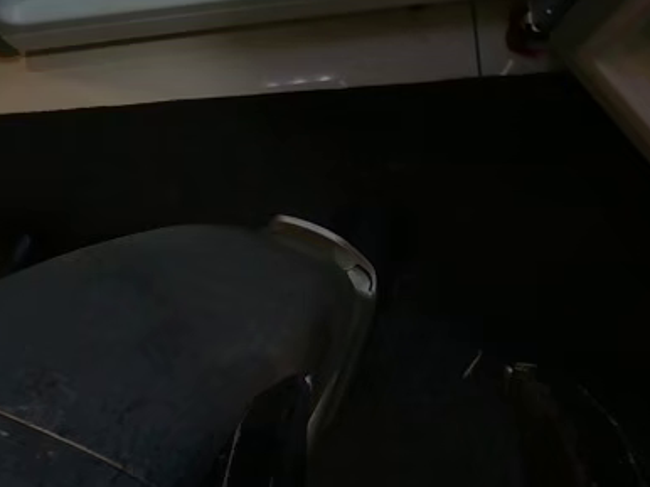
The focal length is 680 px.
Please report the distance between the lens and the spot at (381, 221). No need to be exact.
62 cm
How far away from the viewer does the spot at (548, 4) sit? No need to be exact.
58 cm
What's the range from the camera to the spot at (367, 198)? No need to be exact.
62 cm
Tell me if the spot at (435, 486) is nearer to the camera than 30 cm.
no
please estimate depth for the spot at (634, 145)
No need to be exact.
59 cm
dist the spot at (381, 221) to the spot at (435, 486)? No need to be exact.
24 cm
